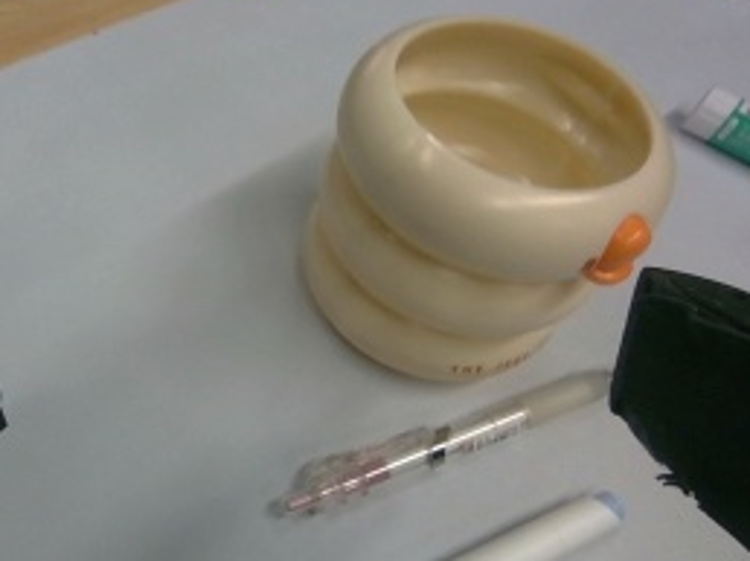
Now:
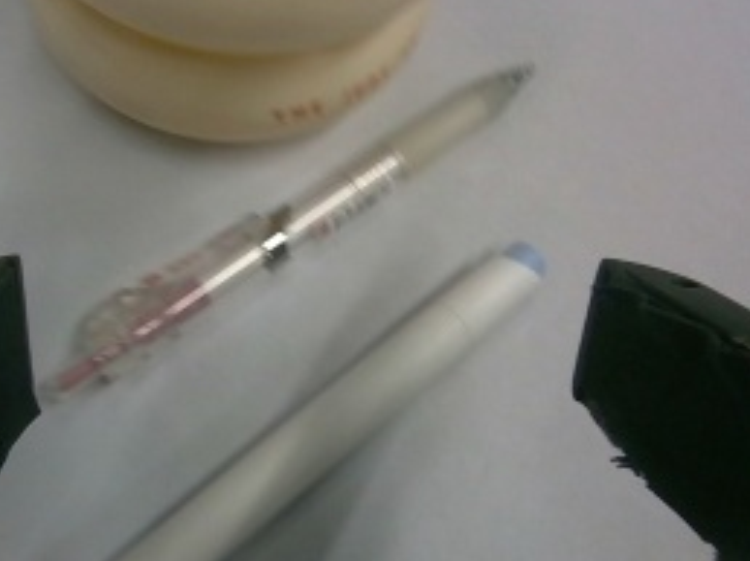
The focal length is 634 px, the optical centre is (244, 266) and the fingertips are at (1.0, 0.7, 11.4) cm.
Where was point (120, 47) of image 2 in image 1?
[367, 307]
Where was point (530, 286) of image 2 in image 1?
[612, 524]
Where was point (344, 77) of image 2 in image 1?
[498, 354]
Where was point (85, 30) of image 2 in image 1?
[348, 291]
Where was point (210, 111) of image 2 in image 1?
[409, 355]
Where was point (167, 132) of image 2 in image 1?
[373, 359]
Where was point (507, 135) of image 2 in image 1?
[605, 413]
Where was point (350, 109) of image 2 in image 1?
[496, 374]
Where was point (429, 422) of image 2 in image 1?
out of view
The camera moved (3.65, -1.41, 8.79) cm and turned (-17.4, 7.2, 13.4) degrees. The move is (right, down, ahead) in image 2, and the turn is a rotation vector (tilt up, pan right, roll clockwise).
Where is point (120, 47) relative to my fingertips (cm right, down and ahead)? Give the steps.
Match in image 1: (367, 307)
Lens distortion: small
With the camera's turn undone = (367, 307) rotated by (17.4, -7.2, -13.4) degrees = (272, 93)
Parallax in x = 272 - 120 = 152 px
Pixels from centre = 272 - 244 = 28 px
Depth = (focal length · move right - pixels from centre · move ahead) / parallax = (634 · 3.65 - 28 · 8.79) / 152 = (2314.1 - 246.12) / 152 = 2067.98 / 152 = 13.6 cm
Right of the camera = (x - centre x) · depth / focal length = (120 - 244) · 13.6 / 634 = -2.7 cm
Down from the camera = (y - centre y) · depth / focal length = (47 - 266) · 13.6 / 634 = -4.7 cm
From the fingertips = (right, down, depth) - fingertips = (-2.7, -4.7, 13.6) - (1.0, 0.7, 11.4) = (-3.7, -5.4, 2.2) cm
Would closing now pinch that exact spot? no
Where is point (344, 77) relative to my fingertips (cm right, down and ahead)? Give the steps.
Match in image 1: (498, 354)
Lens distortion: small
With the camera's turn undone = (498, 354) rotated by (17.4, -7.2, -13.4) degrees = (404, 111)
Parallax in x = 404 - 344 = 60 px
Pixels from centre = 404 - 244 = 160 px
Depth = (focal length · move right - pixels from centre · move ahead) / parallax = (634 · 3.65 - 160 · 8.79) / 60 = (2314.1 - 1406.4) / 60 = 907.7 / 60 = 15.1 cm
Right of the camera = (x - centre x) · depth / focal length = (344 - 244) · 15.1 / 634 = 2.4 cm
Down from the camera = (y - centre y) · depth / focal length = (77 - 266) · 15.1 / 634 = -4.5 cm
From the fingertips = (right, down, depth) - fingertips = (2.4, -4.5, 15.1) - (1.0, 0.7, 11.4) = (1.4, -5.2, 3.7) cm
Would closing now pinch that exact spot? no
